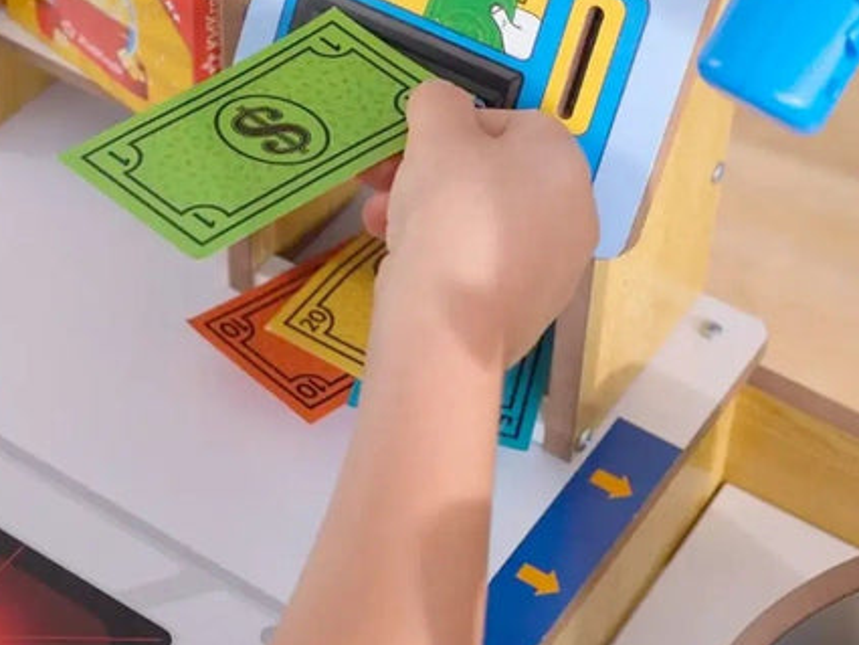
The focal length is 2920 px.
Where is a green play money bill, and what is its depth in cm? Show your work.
Position in the image: (257, 136)
Endpoints: (112, 197), (419, 67)
Size in pixels = √((419 − 112)² + (197 − 67)²) = 333 px
True size ≈ 9.5 cm
Distance from the camera = focal length × true size ÷ size in pixels = 2920 × 9.5 ÷ 333 = 83.3 cm
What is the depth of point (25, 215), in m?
0.98
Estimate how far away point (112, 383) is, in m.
0.92
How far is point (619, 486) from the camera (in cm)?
89.2
